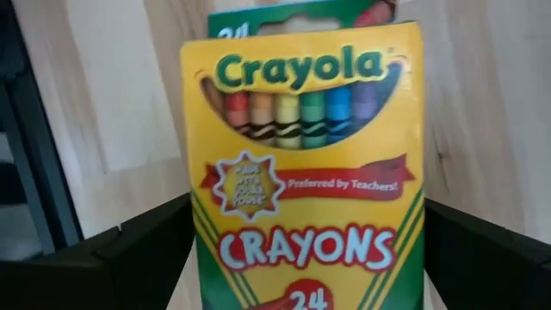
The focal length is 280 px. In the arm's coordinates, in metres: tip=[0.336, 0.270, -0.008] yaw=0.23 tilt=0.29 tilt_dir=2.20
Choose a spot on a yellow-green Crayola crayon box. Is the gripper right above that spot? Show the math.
Yellow-green Crayola crayon box: at (306, 164)
Where the gripper would land: (302, 203)
Gap right in the image ≈ 0.000 m
Gap up in the image ≈ 0.019 m
Image right, in the arm's axes = (cos(yaw), sin(yaw)) = (cos(0.23), sin(0.23)) = (0.974, 0.228)
Image up, in the arm's axes = (-sin(yaw), cos(yaw)) = (-0.228, 0.974)
Move = gap right * image right + gap up * image up = 0.000 * (0.974, 0.228) + 0.019 * (-0.228, 0.974) = (-0.004, 0.019) m
Goal = tip + move = (0.336, 0.270) + (-0.004, 0.019) = (0.332, 0.289) m
Distance to move = sqrt((-0.004)^2 + 0.019^2) = 0.019 m
Lined up (within 0.02 m)? 0.019 < 0.02, so yes
